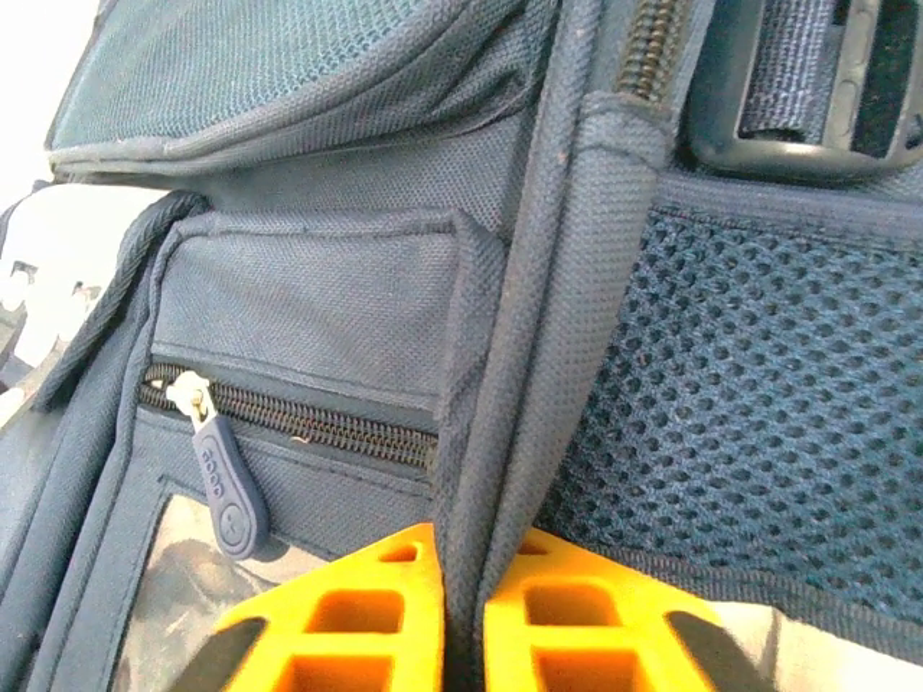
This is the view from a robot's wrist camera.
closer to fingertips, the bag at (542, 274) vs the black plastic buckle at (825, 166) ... The bag
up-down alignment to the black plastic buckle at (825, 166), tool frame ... 2 inches up
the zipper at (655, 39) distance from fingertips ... 3 inches
